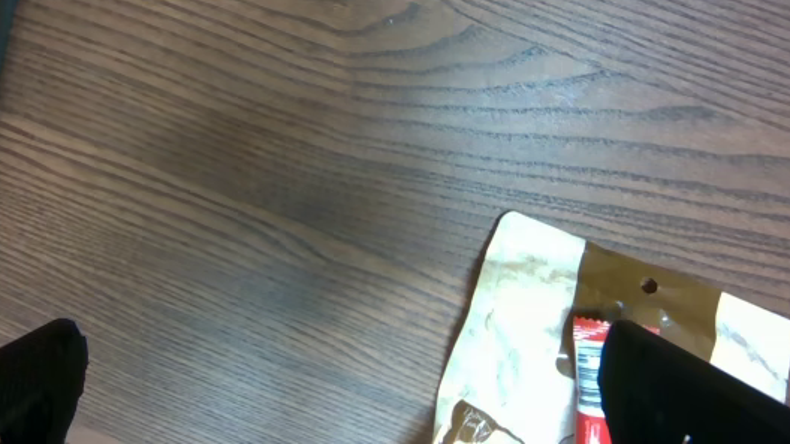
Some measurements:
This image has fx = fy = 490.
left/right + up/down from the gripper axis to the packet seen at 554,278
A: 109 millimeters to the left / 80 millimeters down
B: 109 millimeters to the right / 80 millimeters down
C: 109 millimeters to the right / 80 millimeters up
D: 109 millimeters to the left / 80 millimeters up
B
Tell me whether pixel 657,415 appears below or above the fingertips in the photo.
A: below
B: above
A
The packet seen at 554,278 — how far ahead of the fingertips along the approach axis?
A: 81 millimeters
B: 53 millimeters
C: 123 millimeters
C
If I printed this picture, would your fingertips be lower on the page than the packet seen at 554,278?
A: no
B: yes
B
